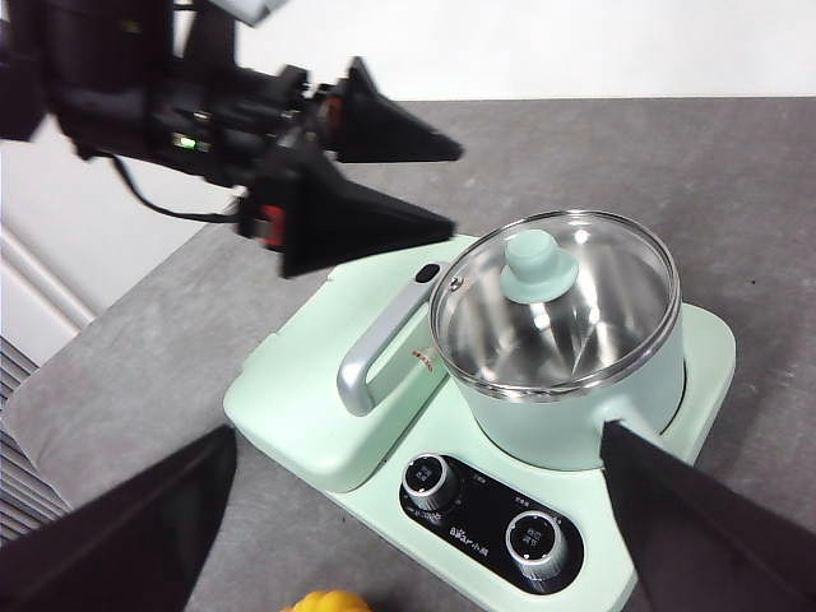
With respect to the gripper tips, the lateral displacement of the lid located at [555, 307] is 0.082 metres right.
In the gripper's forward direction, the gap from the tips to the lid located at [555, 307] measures 0.219 metres.
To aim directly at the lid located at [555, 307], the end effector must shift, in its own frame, down.
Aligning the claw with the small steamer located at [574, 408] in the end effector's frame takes 0.087 metres right and 0.100 metres down.
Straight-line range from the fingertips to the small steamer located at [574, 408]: 0.221 metres.
